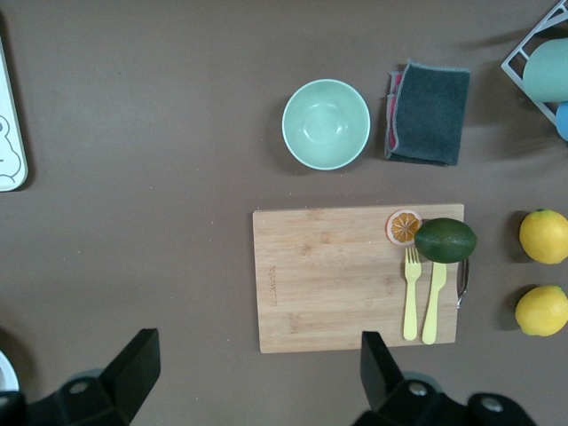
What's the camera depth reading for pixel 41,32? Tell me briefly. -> The distance between the lens and pixel 41,32 is 48.2 cm.
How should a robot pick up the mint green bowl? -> Grip it gently by the rim with one finger inside and one outside, and keep it level.
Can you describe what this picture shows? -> Two black gripper fingers reach over a grey surface with a wooden cutting board holding a fork, a knife, a dark green fruit and a citrus slice, with a bowl, folded cloths and two lemons nearby.
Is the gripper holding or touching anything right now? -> No, nothing.
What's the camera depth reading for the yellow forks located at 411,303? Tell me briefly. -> The yellow forks located at 411,303 sits 55.6 cm from the camera.
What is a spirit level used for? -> It is used to check whether a surface is perfectly horizontal or vertical.
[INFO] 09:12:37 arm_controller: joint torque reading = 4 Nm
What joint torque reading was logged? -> 4 Nm
